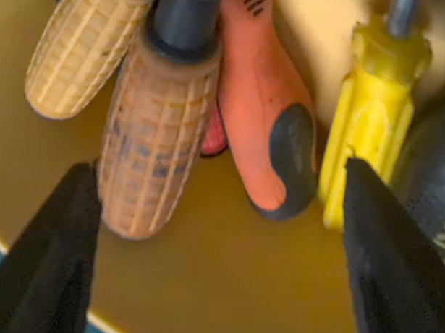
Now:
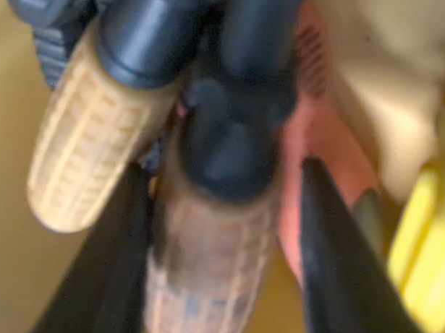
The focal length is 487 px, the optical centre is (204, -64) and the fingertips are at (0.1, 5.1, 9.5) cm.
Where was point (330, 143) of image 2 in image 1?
[268, 56]
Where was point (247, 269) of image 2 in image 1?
[189, 127]
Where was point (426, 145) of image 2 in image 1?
[343, 67]
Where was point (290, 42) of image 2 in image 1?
out of view
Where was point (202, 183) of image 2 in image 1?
[160, 47]
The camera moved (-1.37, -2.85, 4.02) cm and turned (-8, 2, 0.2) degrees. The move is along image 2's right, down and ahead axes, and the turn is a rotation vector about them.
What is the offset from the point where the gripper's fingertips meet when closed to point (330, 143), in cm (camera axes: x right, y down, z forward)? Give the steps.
In image 1: (268, 56)
Lens distortion: small
Without the rotation = (268, 56) rotated by (8, -2, -0.2) degrees = (250, -15)
Disparity in y = -15 - 143 = -158 px
Pixels from centre = -15 - (-64) = 49 px
Depth = (focal length × move down - pixels from centre × move ahead) / disparity = (487 × (-2.85) - 49 × 4.02) / (-158) = (-1387.95 - 196.98) / (-158) = -1584.93 / (-158) = 10.0 cm
Right of the camera ≈ 2.6 cm
Down from the camera ≈ 4.0 cm
Offset = (right, down, depth) - fingertips = (2.6, 4.0, 10.0) - (0.1, 5.1, 9.5) = (2.5, -1.1, 0.5) cm
If I closed now, would that point be between the fingertips? maybe
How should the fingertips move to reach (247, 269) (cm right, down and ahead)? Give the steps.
In image 1: (189, 127)
Lens distortion: small
Without the rotation = (189, 127) rotated by (8, -2, -0.2) degrees = (173, 52)
Disparity in y = 52 - 269 = -217 px
Pixels from centre = 52 - (-64) = 116 px
Depth = (focal length × move down - pixels from centre × move ahead) / disparity = (487 × (-2.85) - 116 × 4.02) / (-217) = (-1387.95 - 466.32) / (-217) = -1854.27 / (-217) = 8.5 cm
Right of the camera ≈ 0.8 cm
Down from the camera ≈ 5.5 cm
Offset = (right, down, depth) - fingertips = (0.8, 5.5, 8.5) - (0.1, 5.1, 9.5) = (0.7, 0.4, -1.0) cm
If I closed now, would that point be between the fingertips? yes
